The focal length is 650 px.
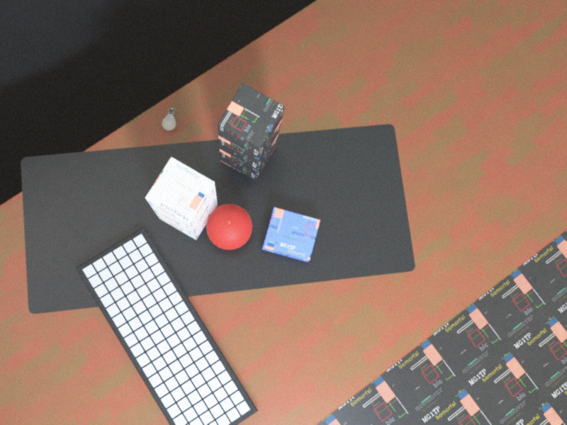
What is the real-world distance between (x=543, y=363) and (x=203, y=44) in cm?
133.9

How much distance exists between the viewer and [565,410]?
190.2 cm

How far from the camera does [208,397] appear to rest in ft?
3.46

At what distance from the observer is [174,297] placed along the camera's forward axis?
3.533ft

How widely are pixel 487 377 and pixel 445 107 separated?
1025mm

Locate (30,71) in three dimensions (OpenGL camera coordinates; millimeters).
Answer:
(-508, 283, -1312)

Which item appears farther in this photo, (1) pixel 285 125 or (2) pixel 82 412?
(1) pixel 285 125

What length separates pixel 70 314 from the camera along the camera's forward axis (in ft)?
3.53

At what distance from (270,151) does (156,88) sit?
2.623 feet

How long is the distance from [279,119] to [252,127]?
0.06 m

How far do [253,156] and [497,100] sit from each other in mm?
498

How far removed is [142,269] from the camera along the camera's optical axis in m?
1.08

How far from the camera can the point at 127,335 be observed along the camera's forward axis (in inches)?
41.88

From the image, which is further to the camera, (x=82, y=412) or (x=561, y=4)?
(x=561, y=4)

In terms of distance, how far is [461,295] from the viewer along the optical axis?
113.1 cm

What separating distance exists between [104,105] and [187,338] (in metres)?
0.83

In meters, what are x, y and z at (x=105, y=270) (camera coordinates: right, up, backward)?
(-0.293, -0.095, -1.076)

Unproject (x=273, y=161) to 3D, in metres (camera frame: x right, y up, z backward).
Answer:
(-0.017, 0.089, -1.147)

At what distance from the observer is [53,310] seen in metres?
1.07

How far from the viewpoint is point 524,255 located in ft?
3.78

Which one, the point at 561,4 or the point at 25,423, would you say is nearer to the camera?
the point at 25,423
